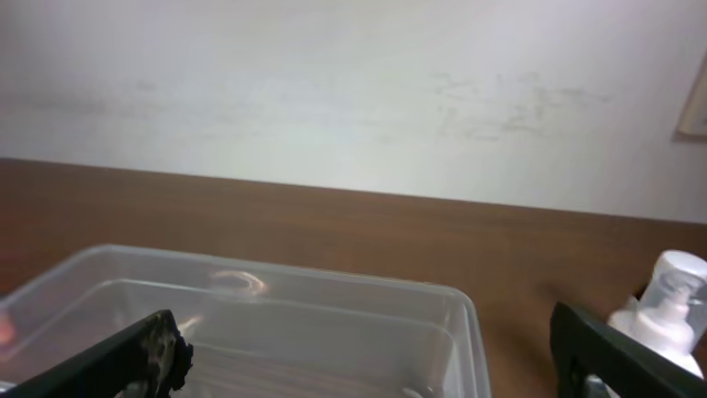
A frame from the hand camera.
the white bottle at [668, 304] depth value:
20.7 cm
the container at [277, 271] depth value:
28.4 cm
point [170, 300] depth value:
31.8 cm
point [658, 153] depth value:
53.7 cm
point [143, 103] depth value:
68.2 cm
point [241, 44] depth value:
60.2 cm
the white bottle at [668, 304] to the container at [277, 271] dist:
25.5 cm
